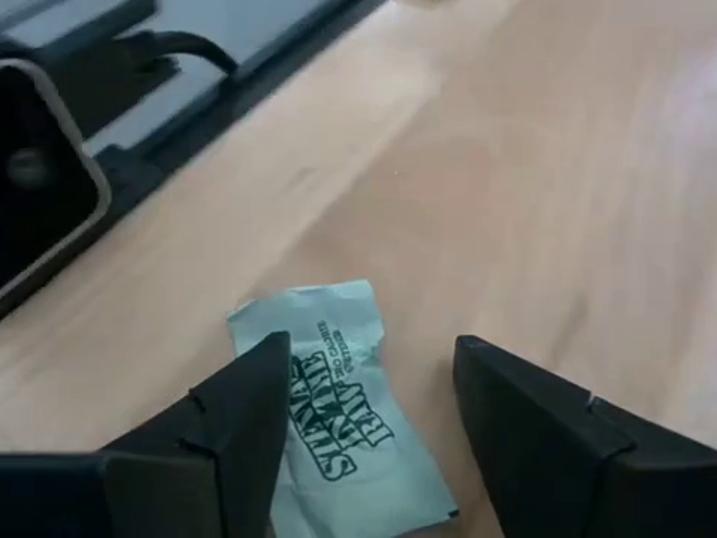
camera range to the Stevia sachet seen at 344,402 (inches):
4.1
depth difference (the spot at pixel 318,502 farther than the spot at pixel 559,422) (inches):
1.1
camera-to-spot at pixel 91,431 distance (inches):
4.4
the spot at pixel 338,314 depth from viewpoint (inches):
4.6
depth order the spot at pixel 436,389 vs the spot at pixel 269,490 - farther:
spot at pixel 436,389
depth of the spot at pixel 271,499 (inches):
3.4
